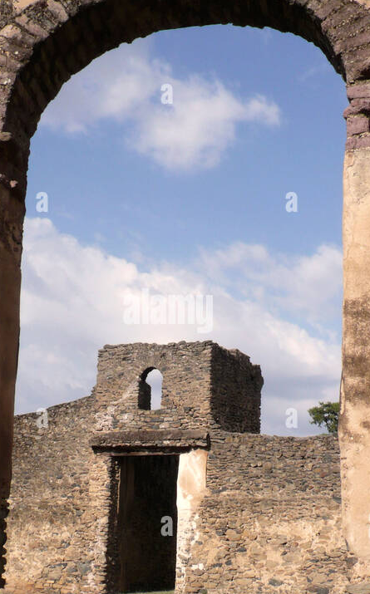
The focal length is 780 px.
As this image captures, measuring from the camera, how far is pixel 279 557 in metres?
14.5

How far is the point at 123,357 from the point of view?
1797cm

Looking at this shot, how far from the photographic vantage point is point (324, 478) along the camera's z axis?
573 inches

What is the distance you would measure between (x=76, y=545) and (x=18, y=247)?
11645mm

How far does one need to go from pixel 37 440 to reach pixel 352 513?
13.8 metres

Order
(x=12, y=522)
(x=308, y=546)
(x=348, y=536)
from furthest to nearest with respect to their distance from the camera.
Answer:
1. (x=12, y=522)
2. (x=308, y=546)
3. (x=348, y=536)

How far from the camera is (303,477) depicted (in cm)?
1475

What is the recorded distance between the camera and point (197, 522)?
15173 millimetres

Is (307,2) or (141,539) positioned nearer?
(307,2)

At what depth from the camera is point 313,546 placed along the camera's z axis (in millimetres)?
14314

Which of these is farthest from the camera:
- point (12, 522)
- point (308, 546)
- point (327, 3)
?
point (12, 522)

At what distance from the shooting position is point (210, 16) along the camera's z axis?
6.33 meters

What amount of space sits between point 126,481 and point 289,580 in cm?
446

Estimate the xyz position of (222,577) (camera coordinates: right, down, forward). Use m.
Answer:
(0.72, 5.39, 14.71)

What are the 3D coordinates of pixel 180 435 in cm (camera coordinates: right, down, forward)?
(-10, 284, 1582)

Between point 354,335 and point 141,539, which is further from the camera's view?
point 141,539

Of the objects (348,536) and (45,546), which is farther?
(45,546)

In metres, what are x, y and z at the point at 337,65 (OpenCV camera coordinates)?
(1.07, -1.61, 5.63)

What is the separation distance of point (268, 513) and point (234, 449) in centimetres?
143

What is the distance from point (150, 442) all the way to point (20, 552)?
389 cm

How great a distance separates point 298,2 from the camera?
5.53m

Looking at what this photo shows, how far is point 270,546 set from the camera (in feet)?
47.8

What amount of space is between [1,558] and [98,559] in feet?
36.2
